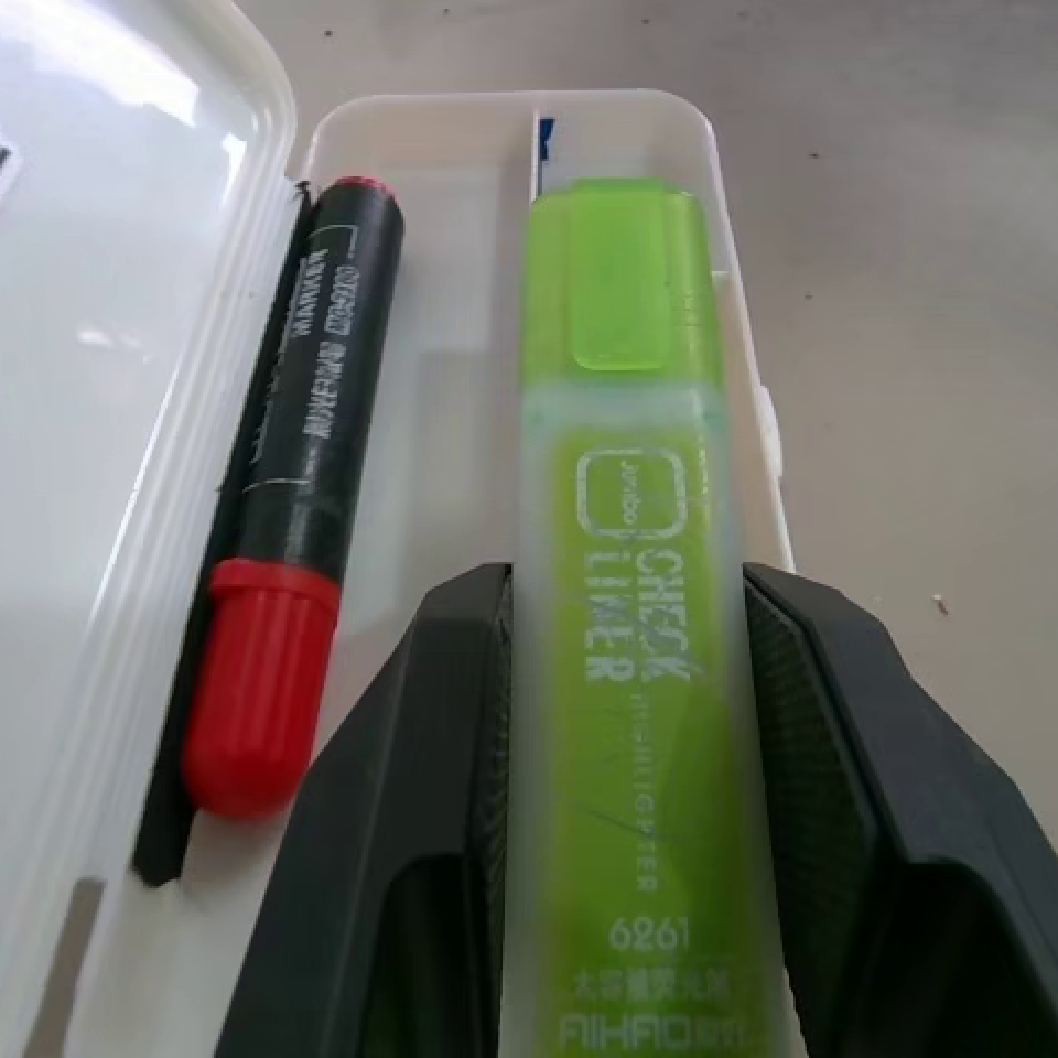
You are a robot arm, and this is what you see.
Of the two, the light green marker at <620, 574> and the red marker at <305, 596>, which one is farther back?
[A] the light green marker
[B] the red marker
[B]
